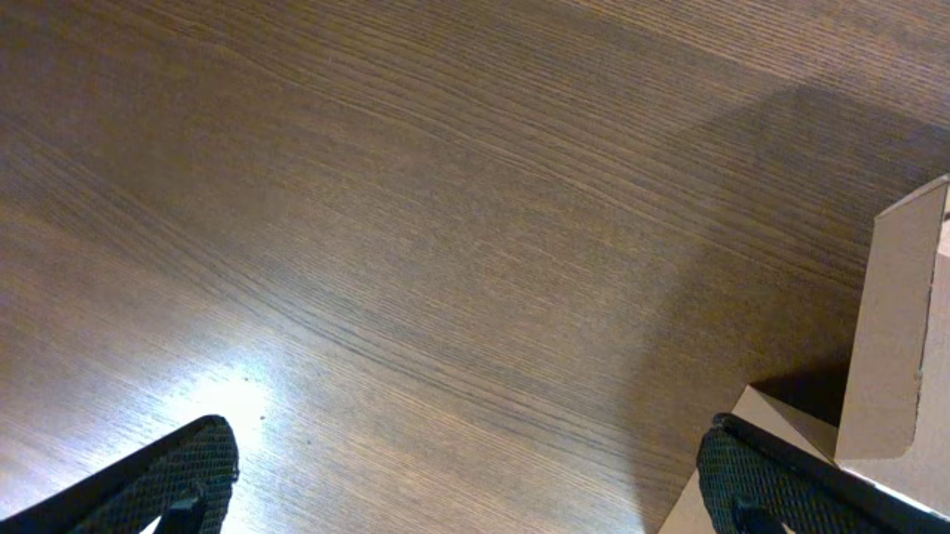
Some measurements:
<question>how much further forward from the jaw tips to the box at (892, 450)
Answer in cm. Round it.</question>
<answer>6</answer>
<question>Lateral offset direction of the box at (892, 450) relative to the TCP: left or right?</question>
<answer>right</answer>
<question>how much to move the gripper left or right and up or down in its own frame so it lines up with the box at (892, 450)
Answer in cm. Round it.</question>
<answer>16 to the right, 7 down</answer>
